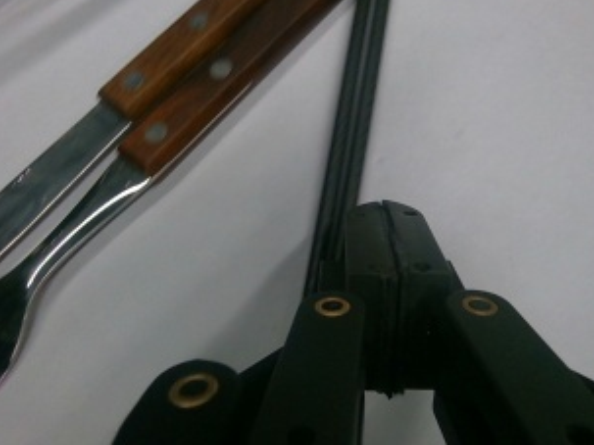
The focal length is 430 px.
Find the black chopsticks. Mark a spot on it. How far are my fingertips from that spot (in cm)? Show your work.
Where the fingertips would meet: at (377, 237), depth ~ 11.4 cm
Black chopsticks: at (347, 122), depth ~ 12.9 cm
Forward = object depth - fingertip depth = 12.9 - 11.4 = 1.5 cm
Right of the fingertips ~ -0.8 cm
Down from the fingertips ~ -3.4 cm
Straight-line distance = sqrt(forward**2 + right**2 + down**2) = sqrt(1.5**2 + (-0.8)**2 + (-3.4)**2) = 3.8 cm
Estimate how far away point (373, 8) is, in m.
0.14
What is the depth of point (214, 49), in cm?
13.0
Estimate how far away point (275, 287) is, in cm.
11.4
